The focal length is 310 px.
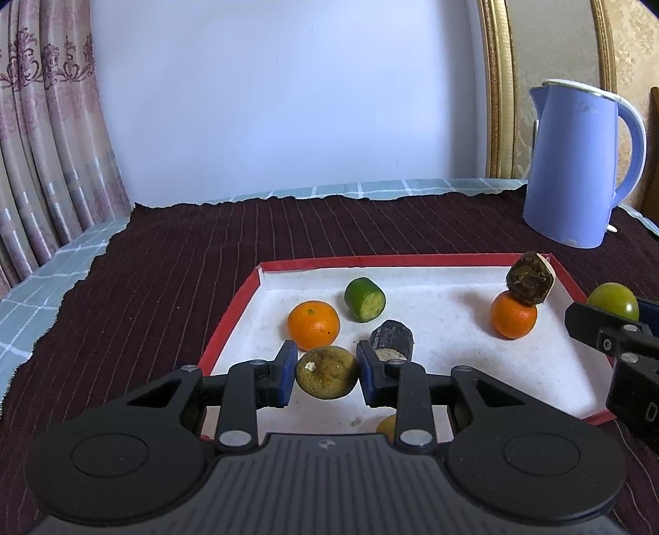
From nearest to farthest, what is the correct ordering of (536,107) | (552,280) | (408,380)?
(408,380) < (552,280) < (536,107)

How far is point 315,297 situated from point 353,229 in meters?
0.153

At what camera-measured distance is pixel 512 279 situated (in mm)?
211

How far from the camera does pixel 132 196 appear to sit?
95.2 cm

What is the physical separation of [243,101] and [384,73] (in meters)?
0.385

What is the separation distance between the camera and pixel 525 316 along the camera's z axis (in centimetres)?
20.7

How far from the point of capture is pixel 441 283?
0.291 m

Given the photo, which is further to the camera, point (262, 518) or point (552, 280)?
point (552, 280)

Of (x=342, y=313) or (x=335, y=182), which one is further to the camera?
(x=335, y=182)

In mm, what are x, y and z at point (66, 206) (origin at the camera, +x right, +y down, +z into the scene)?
(-804, -209, 676)

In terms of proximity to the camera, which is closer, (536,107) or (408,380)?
(408,380)

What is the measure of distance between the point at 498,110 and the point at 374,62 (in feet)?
1.062

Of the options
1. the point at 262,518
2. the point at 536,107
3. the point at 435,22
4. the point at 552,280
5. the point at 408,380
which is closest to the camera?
the point at 262,518

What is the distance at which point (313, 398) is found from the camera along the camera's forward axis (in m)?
0.208

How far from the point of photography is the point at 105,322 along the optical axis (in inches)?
11.79

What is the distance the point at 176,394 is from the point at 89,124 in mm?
1203

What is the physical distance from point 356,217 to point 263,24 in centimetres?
62.8

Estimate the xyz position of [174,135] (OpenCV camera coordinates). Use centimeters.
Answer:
(-47.7, -43.3, 80.7)

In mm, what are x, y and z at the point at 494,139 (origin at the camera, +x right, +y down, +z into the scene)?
(389, -315, 592)

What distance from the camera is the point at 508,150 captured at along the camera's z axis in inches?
23.43

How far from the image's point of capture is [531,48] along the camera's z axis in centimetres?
44.6

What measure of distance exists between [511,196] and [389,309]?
37.5cm

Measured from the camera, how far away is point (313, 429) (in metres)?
0.187
